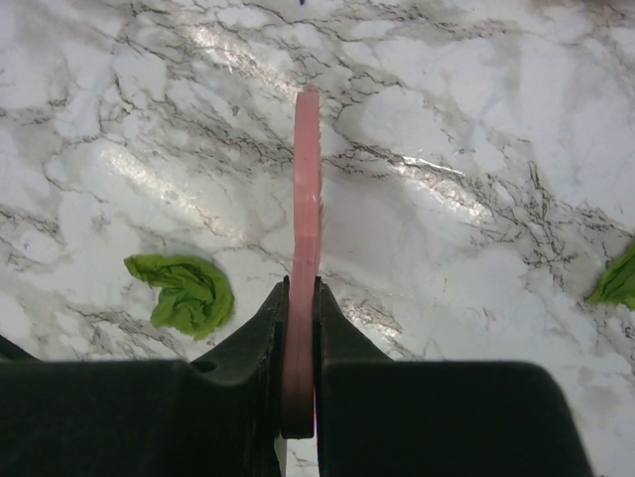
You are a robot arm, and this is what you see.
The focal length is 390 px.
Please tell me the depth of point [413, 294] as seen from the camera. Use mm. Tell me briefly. 297mm or so.
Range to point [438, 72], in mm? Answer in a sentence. Its depth is about 266mm.
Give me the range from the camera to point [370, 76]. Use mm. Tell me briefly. Close to 270mm.
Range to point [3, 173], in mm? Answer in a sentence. The depth is 307mm.
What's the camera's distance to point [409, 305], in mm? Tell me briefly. 299mm, roughly.
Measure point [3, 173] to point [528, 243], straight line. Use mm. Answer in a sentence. It comes to 409mm.
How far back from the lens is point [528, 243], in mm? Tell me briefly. 282mm or so.
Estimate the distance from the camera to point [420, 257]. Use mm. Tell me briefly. Close to 291mm.
